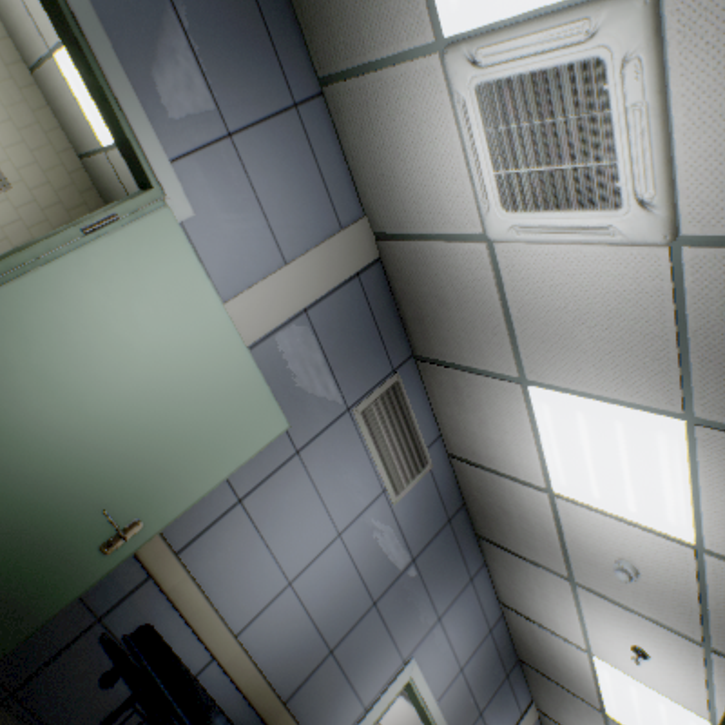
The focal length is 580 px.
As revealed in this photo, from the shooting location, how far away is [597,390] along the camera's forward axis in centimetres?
330

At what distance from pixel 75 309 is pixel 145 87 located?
115cm

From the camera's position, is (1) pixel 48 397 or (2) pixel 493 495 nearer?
(1) pixel 48 397

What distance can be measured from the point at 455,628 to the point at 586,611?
50.3 inches

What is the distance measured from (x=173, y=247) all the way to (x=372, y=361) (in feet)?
5.58

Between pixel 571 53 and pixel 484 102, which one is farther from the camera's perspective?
pixel 484 102

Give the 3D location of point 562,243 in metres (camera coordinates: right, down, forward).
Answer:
(1.02, -0.60, 2.92)

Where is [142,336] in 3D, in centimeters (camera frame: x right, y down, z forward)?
(-111, -13, 294)

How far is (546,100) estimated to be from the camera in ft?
8.16

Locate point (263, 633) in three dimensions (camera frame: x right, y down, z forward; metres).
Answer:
(-0.67, 1.84, 3.96)

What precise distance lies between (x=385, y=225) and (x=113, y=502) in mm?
2299

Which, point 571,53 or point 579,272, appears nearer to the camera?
point 571,53

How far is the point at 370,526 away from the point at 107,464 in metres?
2.20

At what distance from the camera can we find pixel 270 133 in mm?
3368

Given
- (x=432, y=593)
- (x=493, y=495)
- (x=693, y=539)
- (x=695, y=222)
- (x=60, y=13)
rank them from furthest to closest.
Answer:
(x=432, y=593), (x=493, y=495), (x=693, y=539), (x=60, y=13), (x=695, y=222)

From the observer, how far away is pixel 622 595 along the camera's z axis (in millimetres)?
4264

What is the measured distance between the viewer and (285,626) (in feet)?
13.4

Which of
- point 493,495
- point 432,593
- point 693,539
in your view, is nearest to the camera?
point 693,539

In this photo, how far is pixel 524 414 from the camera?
3882 mm

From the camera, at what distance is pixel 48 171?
704cm

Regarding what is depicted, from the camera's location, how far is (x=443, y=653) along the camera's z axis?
5.40m

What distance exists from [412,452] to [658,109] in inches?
119

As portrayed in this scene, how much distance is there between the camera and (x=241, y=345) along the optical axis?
129 inches
